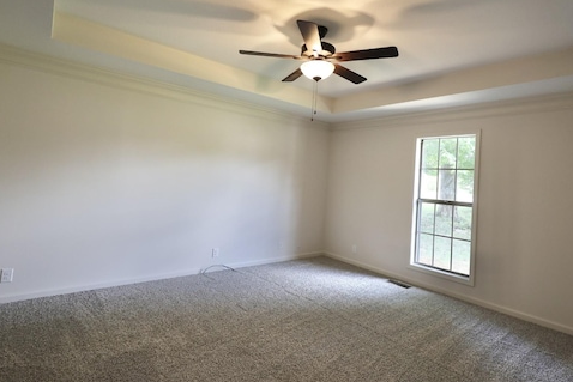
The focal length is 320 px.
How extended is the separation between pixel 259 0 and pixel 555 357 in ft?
11.9

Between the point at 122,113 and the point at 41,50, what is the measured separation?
89cm

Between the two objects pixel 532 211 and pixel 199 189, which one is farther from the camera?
pixel 199 189

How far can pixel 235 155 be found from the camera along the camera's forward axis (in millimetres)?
4551

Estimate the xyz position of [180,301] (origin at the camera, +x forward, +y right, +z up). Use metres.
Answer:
(3.40, -1.08, -1.11)

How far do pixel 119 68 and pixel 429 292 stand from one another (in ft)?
14.5

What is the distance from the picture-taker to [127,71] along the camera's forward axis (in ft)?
11.1

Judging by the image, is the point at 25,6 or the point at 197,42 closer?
the point at 25,6

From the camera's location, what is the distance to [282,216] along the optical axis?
5161mm

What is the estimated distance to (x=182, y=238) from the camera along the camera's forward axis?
164 inches

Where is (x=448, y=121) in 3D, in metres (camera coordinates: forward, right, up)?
(4.05, 2.10, 0.91)

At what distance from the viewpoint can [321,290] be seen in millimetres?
3929

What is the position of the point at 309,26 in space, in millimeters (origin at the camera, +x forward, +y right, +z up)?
(2217, 169, 1180)

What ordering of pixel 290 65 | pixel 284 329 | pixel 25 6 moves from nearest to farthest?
pixel 25 6, pixel 284 329, pixel 290 65

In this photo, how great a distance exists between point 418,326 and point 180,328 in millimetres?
2163

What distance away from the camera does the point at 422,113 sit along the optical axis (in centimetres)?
427

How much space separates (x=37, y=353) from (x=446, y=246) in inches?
166

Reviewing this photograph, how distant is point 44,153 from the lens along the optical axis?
3186 mm

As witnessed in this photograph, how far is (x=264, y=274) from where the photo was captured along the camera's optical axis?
440cm

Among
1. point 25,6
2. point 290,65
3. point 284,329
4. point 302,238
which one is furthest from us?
point 302,238

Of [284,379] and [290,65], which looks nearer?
[284,379]

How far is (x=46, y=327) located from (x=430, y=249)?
4.22 m

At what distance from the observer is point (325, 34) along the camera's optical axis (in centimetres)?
263
